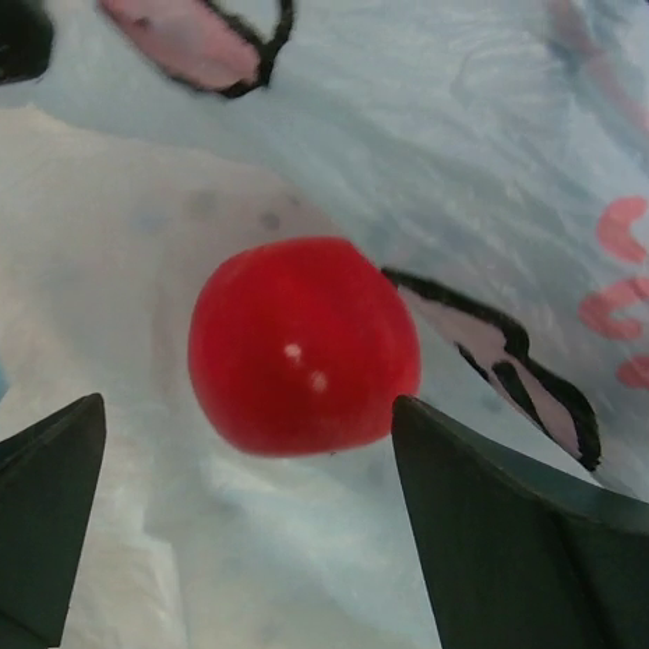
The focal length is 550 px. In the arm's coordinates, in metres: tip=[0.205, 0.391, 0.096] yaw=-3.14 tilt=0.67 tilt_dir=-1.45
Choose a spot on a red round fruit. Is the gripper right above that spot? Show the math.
Red round fruit: at (302, 346)
Where the gripper would land: (254, 389)
Gap right in the image ≈ 0.014 m
Gap up in the image ≈ 0.014 m
Image right, in the arm's axes = (cos(yaw), sin(yaw)) = (cos(-3.14), sin(-3.14)) = (-1.000, -0.002)
Image up, in the arm's axes = (-sin(yaw), cos(yaw)) = (0.002, -1.000)
Move = gap right × image right + gap up × image up = 0.014 × (-1.000, -0.002) + 0.014 × (0.002, -1.000) = (-0.014, -0.014) m
Target = tip + move = (0.205, 0.391) + (-0.014, -0.014) = (0.191, 0.377) m
Distance to move = √((-0.014)² + (-0.014)²) = 0.01980 m
Lined up (within 0.02 m)? 0.01980 < 0.02, so yes
